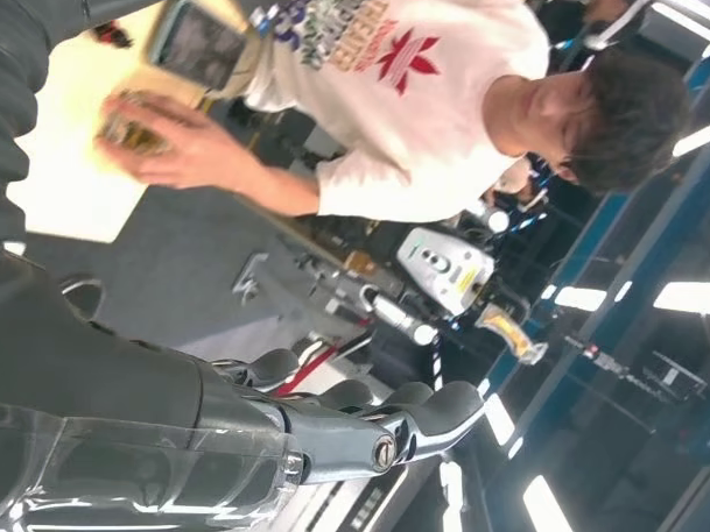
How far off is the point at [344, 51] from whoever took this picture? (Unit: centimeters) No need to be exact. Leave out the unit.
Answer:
90
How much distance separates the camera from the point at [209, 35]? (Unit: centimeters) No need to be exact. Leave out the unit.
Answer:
60
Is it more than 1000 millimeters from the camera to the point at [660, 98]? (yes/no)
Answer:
No.
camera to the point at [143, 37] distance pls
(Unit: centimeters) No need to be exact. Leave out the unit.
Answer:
54
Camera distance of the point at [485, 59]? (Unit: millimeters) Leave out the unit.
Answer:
839
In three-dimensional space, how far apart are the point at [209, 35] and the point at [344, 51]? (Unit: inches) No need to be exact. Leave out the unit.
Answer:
14
